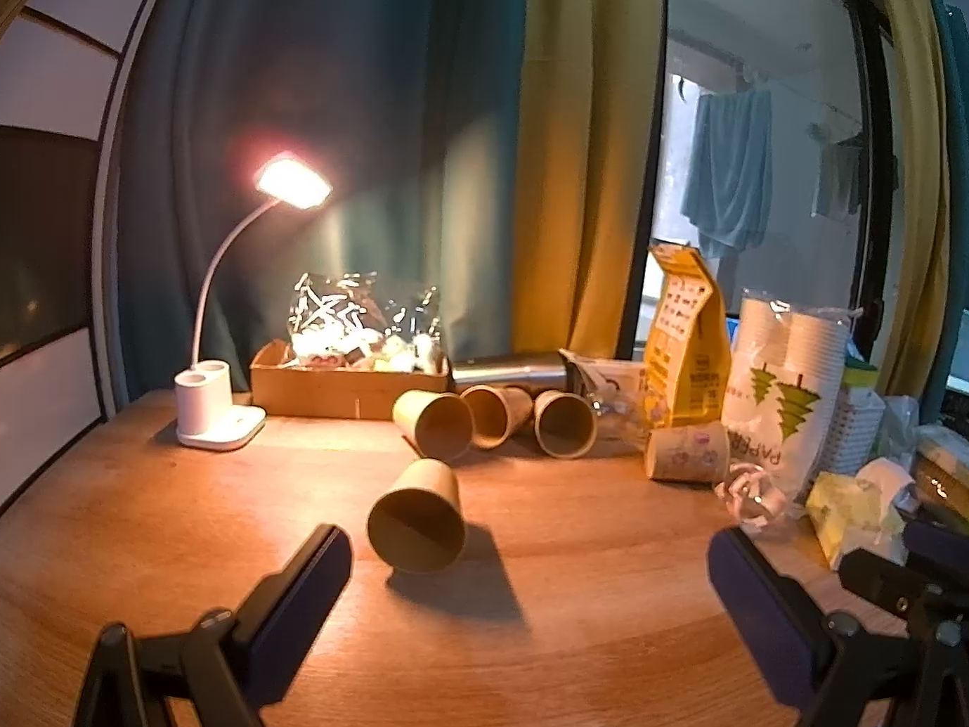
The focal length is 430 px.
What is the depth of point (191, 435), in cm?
37.8
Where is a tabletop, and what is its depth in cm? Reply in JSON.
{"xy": [529, 692], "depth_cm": 20.5}
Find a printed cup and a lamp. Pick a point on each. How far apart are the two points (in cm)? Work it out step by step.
Printed cup: pixel (686, 453), depth ≈ 43.4 cm
Lamp: pixel (220, 405), depth ≈ 41.6 cm
Offset in the image plane ≈ 53.1 cm
Depth offset = 43.4 - 41.6 = 1.8 cm
Total distance = √(offset in the image plane² + depth offset²) = √(53.1² + 1.8²) = 53.1 cm
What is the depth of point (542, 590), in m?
0.291
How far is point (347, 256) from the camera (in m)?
0.537
